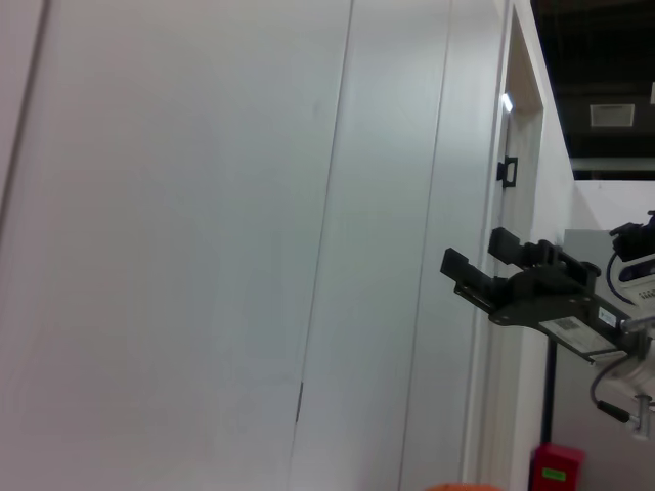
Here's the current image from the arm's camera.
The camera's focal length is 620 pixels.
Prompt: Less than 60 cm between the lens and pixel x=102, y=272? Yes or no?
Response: Yes

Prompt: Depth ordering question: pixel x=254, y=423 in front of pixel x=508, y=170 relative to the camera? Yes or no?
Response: Yes

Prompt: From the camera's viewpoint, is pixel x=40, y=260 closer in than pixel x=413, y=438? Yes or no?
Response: Yes

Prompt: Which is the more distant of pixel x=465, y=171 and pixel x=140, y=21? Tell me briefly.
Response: pixel x=465, y=171

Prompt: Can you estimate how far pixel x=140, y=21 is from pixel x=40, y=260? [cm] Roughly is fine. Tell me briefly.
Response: Somewhere around 17 cm.

